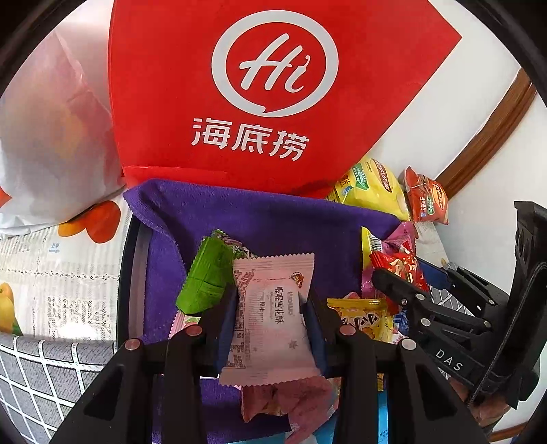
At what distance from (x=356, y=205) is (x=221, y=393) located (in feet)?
0.871

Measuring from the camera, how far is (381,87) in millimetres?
114

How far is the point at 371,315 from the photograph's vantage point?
161 mm

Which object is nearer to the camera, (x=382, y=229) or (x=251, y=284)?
(x=251, y=284)

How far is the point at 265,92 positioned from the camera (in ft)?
0.398

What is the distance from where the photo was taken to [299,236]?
0.230m

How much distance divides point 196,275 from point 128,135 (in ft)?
0.397

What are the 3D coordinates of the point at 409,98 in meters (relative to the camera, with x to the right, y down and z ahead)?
(0.115, -0.114, 0.116)

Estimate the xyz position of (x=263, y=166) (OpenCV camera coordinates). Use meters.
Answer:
(-0.006, -0.064, 0.184)

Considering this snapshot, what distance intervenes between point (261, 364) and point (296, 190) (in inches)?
6.86

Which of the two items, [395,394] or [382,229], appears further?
[382,229]

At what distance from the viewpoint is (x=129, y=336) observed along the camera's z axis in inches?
4.56

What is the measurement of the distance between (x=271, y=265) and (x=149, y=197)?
120 mm

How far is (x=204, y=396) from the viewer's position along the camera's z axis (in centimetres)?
12.3

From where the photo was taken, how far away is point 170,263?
0.525 feet

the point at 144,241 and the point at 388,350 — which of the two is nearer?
the point at 388,350

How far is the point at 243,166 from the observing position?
181 mm

